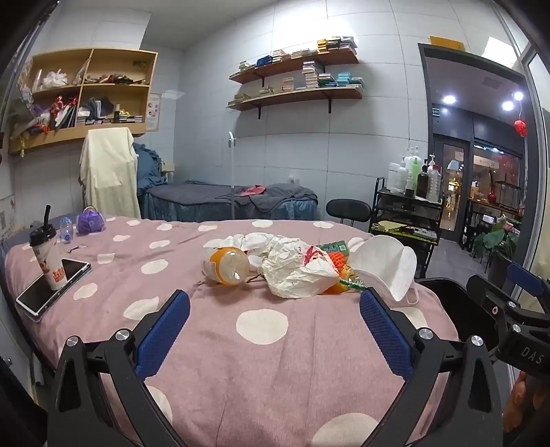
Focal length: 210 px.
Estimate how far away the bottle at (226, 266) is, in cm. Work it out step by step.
Actual size ~ 5.7 cm
Opposite edges: (226, 247), (226, 285)
Size in the image = 285 - 247 = 38 px
Depth = focal length * actual size / size in the image = 210 * 5.7 / 38 = 31.5 cm
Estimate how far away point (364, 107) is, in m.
1.22
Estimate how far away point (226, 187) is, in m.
1.72
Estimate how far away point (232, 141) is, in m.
1.23
